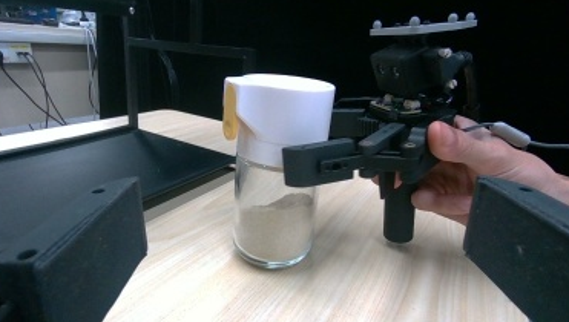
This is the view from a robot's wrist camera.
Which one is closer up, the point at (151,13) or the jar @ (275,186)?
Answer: the jar @ (275,186)
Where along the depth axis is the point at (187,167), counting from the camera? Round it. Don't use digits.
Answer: thirty-four centimetres
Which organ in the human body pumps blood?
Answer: The heart
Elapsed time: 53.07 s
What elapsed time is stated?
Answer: 53.07 s
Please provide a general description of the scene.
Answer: A person's hand holds a black gripper device, whose jaws are positioned at a glass container with a white lid on a light wooden table. Two dark gripper fingers appear at the lower left and lower right edges of the view. A black frame or shelf stands on the left, and the background is largely dark.
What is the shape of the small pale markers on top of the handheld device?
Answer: Round, like small balls
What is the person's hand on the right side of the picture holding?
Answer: The hand is holding a black handheld gripper device.
